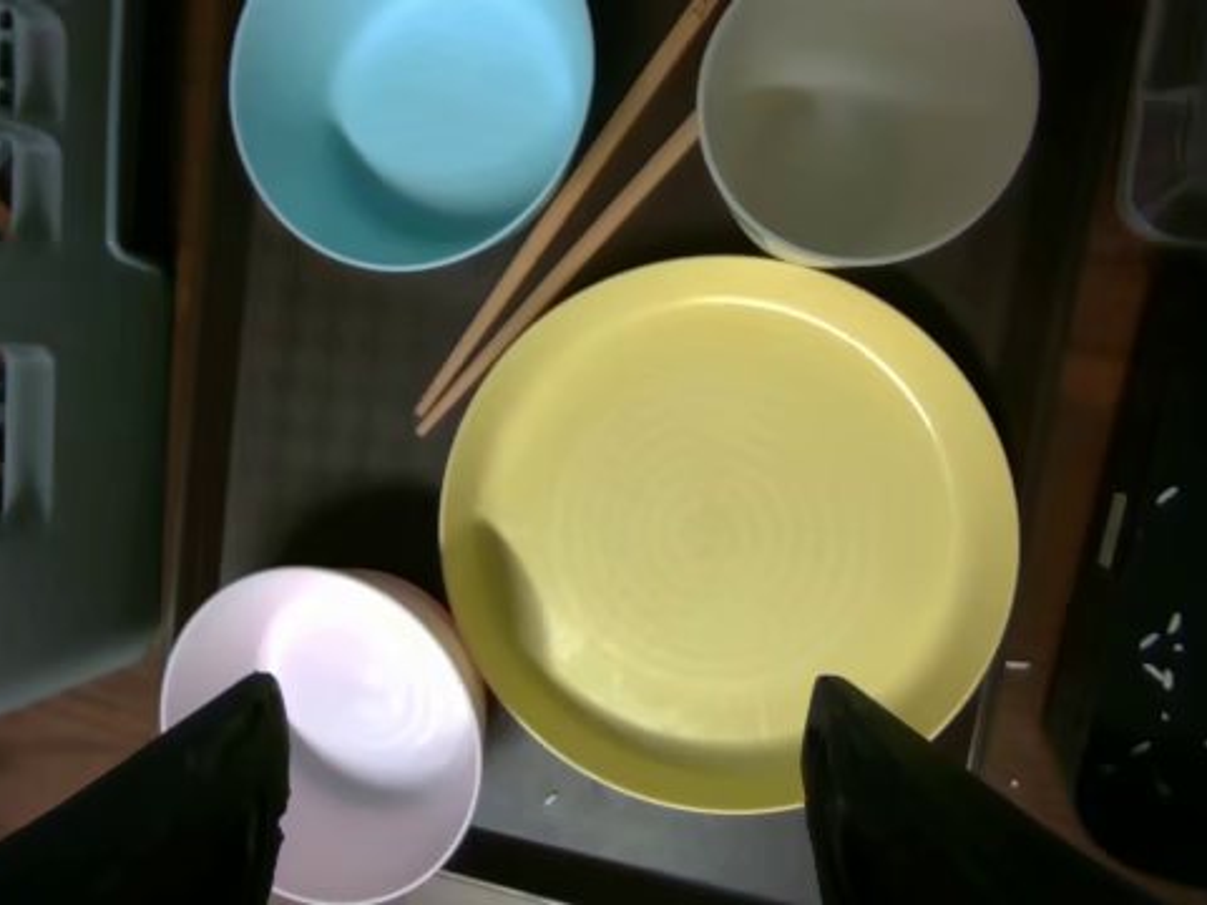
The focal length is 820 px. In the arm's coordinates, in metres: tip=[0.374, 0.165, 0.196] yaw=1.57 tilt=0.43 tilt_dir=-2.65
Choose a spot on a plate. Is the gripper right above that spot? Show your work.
Plate: at (730, 506)
Going straight down, the gripper lands at: (659, 520)
Error right in the picture ≈ 0.024 m
Error up in the picture ≈ 0.006 m
Picture right, in the arm's axes = (cos(yaw), sin(yaw)) = (cos(1.57), sin(1.57)) = (0.001, 1.000)
Picture up, in the arm's axes = (-sin(yaw), cos(yaw)) = (-1.000, 0.001)
Move = error right · picture right + error up · picture up = 0.024 · (0.001, 1.000) + 0.006 · (-1.000, 0.001) = (-0.006, 0.024) m
Target = tip + move = (0.374, 0.165) + (-0.006, 0.024) = (0.368, 0.189) m
Length of the move = √((-0.006)² + 0.024²) = 0.025 m
Lined up (within 0.02 m)? 0.025 ≥ 0.02, so no
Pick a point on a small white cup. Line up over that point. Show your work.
Small white cup: at (803, 99)
Going straight down, the gripper lands at: (659, 520)
Error right in the picture ≈ 0.045 m
Error up in the picture ≈ 0.139 m
Picture right, in the arm's axes = (cos(yaw), sin(yaw)) = (cos(1.57), sin(1.57)) = (0.001, 1.000)
Picture up, in the arm's axes = (-sin(yaw), cos(yaw)) = (-1.000, 0.001)
Move = error right · picture right + error up · picture up = 0.045 · (0.001, 1.000) + 0.139 · (-1.000, 0.001) = (-0.139, 0.045) m
Target = tip + move = (0.374, 0.165) + (-0.139, 0.045) = (0.235, 0.210) m
Length of the move = √((-0.139)² + 0.045²) = 0.146 m
Lined up before the move (within 0.02 m)? 0.146 ≥ 0.02, so no
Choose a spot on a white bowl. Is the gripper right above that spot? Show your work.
White bowl: at (350, 637)
Going straight down, the gripper lands at: (659, 520)
Error right in the picture ≈ -0.118 m
Error up in the picture ≈ -0.051 m
Picture right, in the arm's axes = (cos(yaw), sin(yaw)) = (cos(1.57), sin(1.57)) = (0.001, 1.000)
Picture up, in the arm's axes = (-sin(yaw), cos(yaw)) = (-1.000, 0.001)
Move = error right · picture right + error up · picture up = -0.118 · (0.001, 1.000) + (-0.051) · (-1.000, 0.001) = (0.051, -0.118) m
Target = tip + move = (0.374, 0.165) + (0.051, -0.118) = (0.425, 0.047) m
Length of the move = √(0.051² + (-0.118)²) = 0.129 m
Lined up (within 0.02 m)? 0.129 ≥ 0.02, so no
